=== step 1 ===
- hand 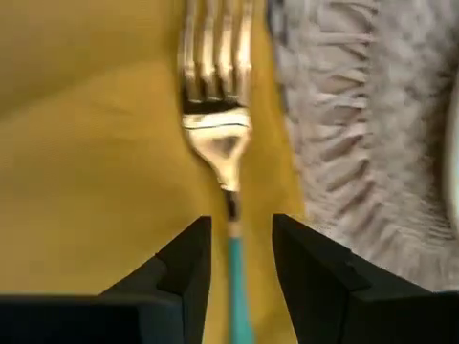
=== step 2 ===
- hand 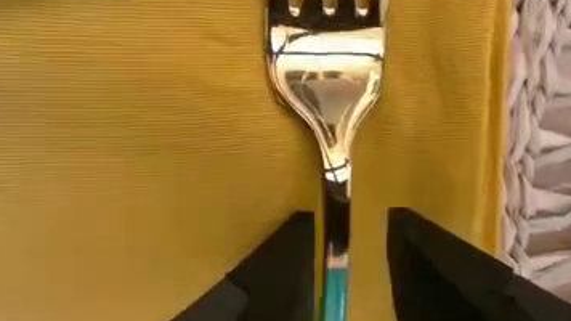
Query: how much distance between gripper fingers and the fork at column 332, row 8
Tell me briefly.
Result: Looks like 1.8 inches.
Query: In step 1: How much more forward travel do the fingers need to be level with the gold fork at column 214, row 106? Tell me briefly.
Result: Around 0.7 inches to go.
